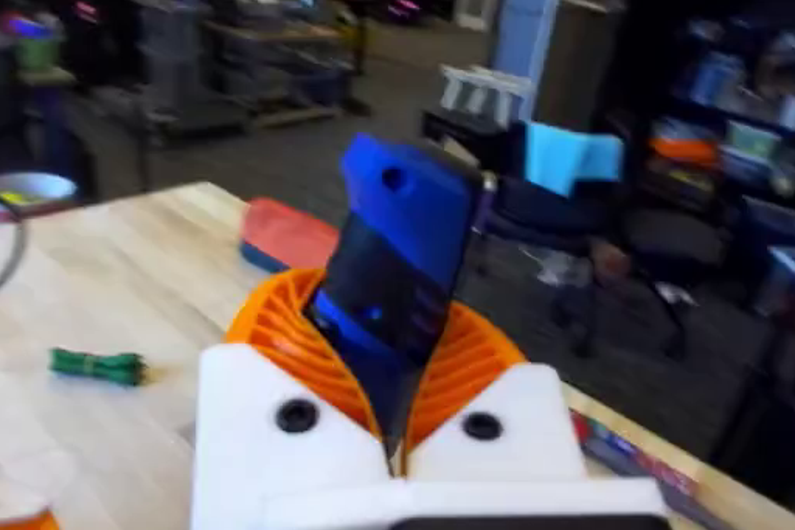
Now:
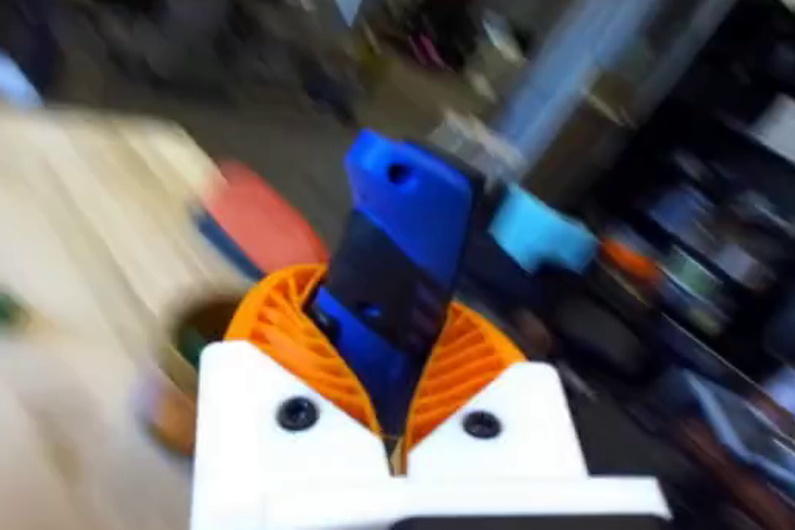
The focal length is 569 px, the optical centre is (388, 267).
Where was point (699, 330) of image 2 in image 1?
[778, 196]
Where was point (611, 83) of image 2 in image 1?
out of view
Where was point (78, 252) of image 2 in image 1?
[168, 308]
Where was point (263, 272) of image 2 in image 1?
hidden
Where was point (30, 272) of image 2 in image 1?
[138, 334]
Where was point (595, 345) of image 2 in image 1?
[672, 247]
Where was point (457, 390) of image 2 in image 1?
moved
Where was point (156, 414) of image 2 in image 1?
hidden
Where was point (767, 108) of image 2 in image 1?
out of view
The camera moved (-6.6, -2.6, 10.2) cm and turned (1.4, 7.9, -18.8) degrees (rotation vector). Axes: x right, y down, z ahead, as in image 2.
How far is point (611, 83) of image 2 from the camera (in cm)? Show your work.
Match in image 1: out of view, so can't triangulate
Depth by eye ~ 336.6 cm
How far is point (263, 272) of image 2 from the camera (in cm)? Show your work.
Match in image 1: hidden, so can't triangulate
Depth by eye ~ 70.8 cm
